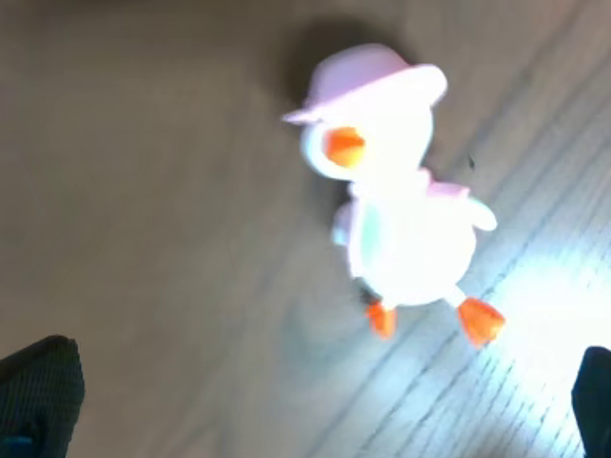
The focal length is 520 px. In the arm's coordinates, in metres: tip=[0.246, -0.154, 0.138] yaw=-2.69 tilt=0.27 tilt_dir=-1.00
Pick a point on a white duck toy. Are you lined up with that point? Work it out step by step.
White duck toy: pixel (396, 213)
Spot straight below the gripper: (332, 217)
Error right in the picture ≈ 0.027 m
Error up in the picture ≈ 0.010 m
Picture right, in the arm's axes = (cos(yaw), sin(yaw)) = (cos(-2.69), sin(-2.69)) = (-0.900, -0.436)
Picture up, in the arm's axes = (-sin(yaw), cos(yaw)) = (0.436, -0.900)
Move = error right · picture right + error up · picture up = 0.027 · (-0.900, -0.436) + 0.010 · (0.436, -0.900) = (-0.020, -0.021) m
New position = tip + move = (0.246, -0.154) + (-0.020, -0.021) = (0.226, -0.175) m
Length of the move = √((-0.020)² + (-0.021)²) = 0.029 m
Lined up (within 0.02 m)? 0.029 ≥ 0.02, so no
